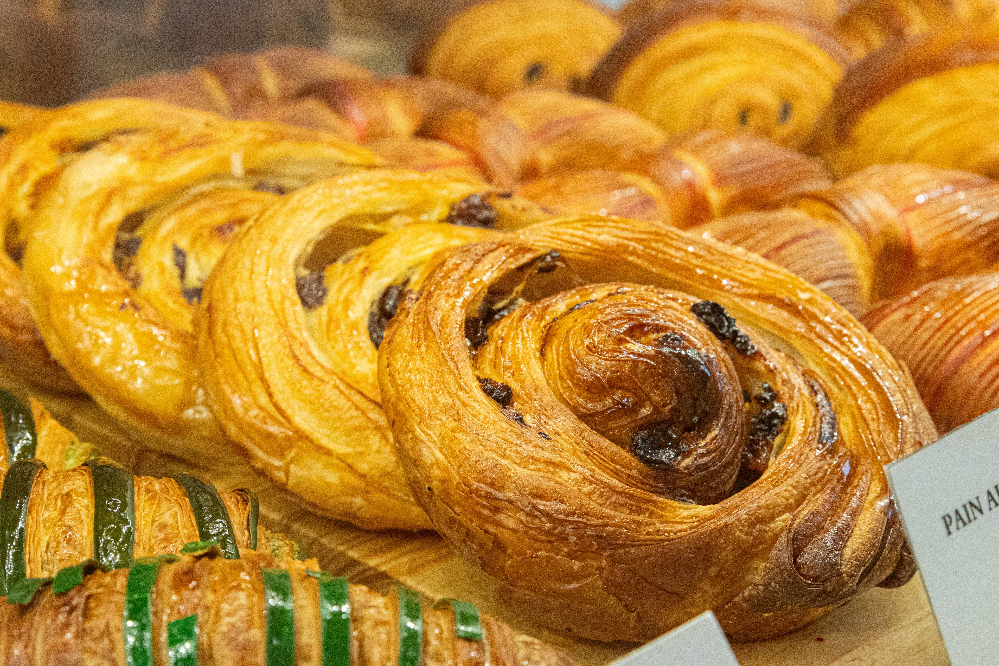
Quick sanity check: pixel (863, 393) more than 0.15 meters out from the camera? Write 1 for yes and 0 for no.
1
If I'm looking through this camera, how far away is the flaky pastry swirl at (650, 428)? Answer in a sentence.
In this image, the depth of the flaky pastry swirl at (650, 428) is roughly 0.290 meters.
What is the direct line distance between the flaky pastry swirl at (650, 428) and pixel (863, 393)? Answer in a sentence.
From the flaky pastry swirl at (650, 428) to pixel (863, 393) it is 0.049 meters.
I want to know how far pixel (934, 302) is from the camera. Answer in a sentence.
The picture puts pixel (934, 302) at a depth of 0.359 meters.
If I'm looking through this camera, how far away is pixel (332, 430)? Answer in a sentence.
The range from the camera to pixel (332, 430) is 0.319 meters.
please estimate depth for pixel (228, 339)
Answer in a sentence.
Measured from the camera, pixel (228, 339) is 0.325 meters away.
